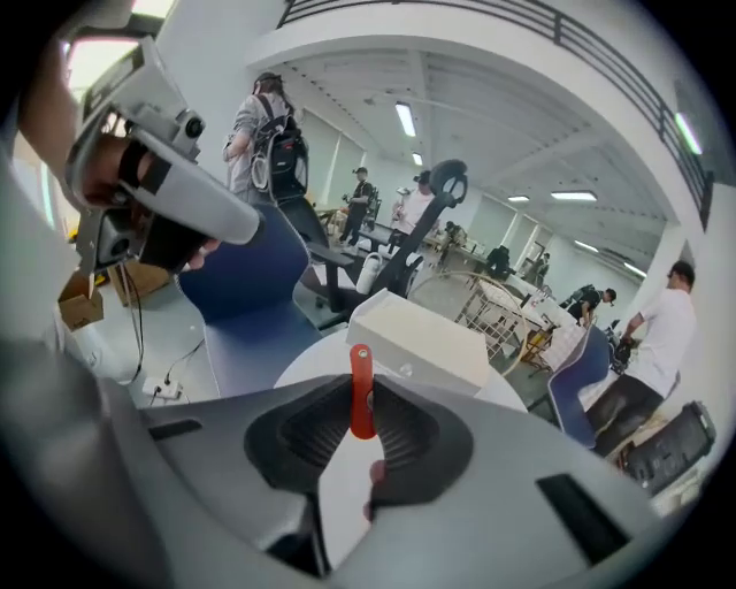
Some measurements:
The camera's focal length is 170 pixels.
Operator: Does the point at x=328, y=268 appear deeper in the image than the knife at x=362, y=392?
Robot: Yes.
